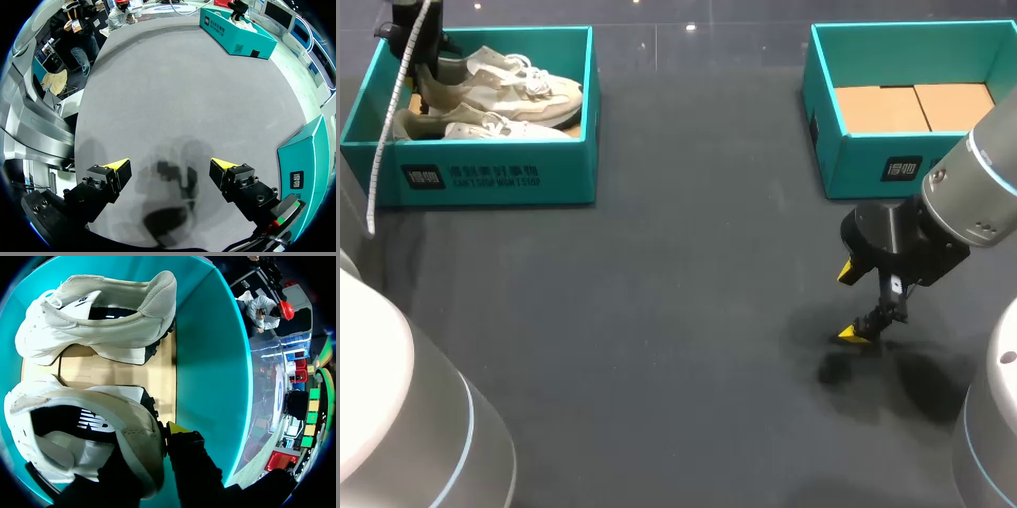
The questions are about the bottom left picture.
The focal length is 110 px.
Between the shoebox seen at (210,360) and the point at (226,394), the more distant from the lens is the shoebox seen at (210,360).
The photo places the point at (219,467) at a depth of 3.2 in.
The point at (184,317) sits 6.4 in from the camera.
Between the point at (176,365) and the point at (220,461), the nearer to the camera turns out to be the point at (220,461).
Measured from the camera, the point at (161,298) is 2.6 in away.
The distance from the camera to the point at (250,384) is 2.7 in.
